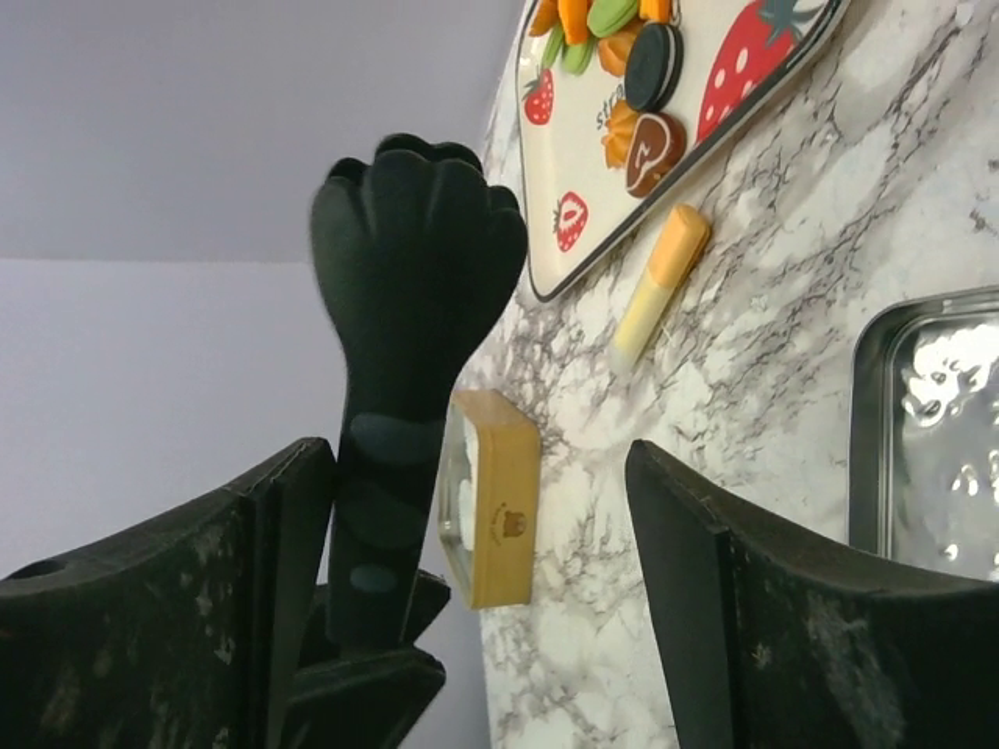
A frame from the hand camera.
**Question:** Does the straight-line distance between the gripper's fingertips and the black round cookie exceed 17 centimetres? (yes/no)
**Answer:** yes

**Question:** Assuming the gripper stays put, which way should the tray at column 570, row 186 be moved to align with it? Answer left or right.
**Answer:** left

**Question:** To land on the black round cookie, should the tray at column 570, row 186 move up or down on screen?
**Answer:** up

**Question:** do the fingertips overshoot the tray at column 570, row 186 when the gripper goes 64 centimetres forward? (yes/no)
**Answer:** yes

